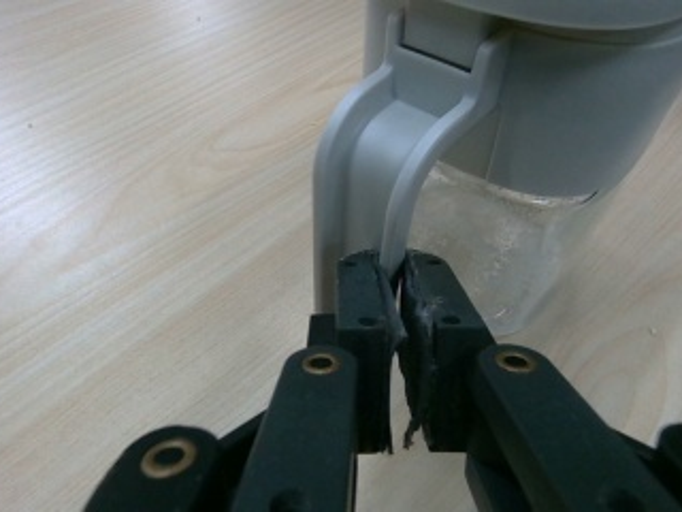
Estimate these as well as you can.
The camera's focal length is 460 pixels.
pixel 452,346 depth value (centimeters):
8
distance between pixel 30,308 and pixel 314,129 (centimeters):
15
depth order pixel 290,321 vs pixel 314,129 - farther:
pixel 314,129
depth reading for pixel 171,280 (centimeters):
18
lens-to-pixel 116,178 distance (centimeters):
22
depth at pixel 11,391 (centimeters):
16
measured distance pixel 171,280 to pixel 290,321 (centimeters):
5
range pixel 116,178 to pixel 452,346 (centimeters):
20
